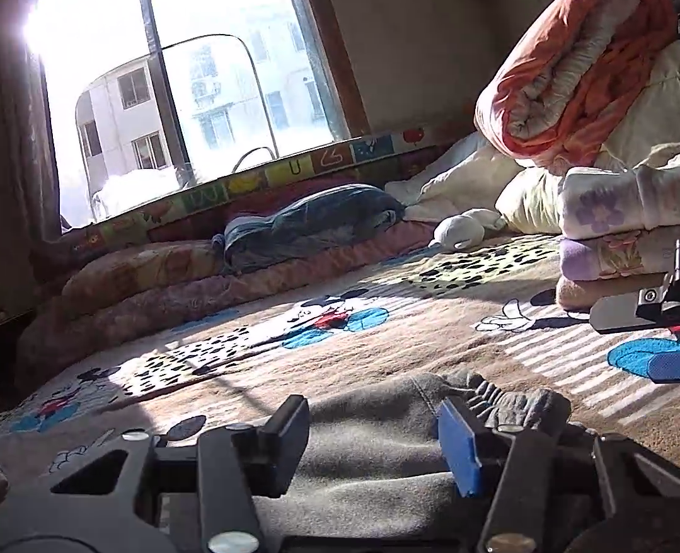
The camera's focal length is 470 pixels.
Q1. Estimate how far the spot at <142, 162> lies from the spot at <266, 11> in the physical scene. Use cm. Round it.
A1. ~85 cm.

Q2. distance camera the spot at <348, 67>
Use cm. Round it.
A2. ~182 cm.

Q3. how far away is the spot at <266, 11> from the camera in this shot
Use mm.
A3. ~1839 mm.

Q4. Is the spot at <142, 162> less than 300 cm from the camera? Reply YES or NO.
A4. YES.

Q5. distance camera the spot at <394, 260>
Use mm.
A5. ~1263 mm.

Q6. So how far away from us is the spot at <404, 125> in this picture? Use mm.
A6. ~1873 mm.

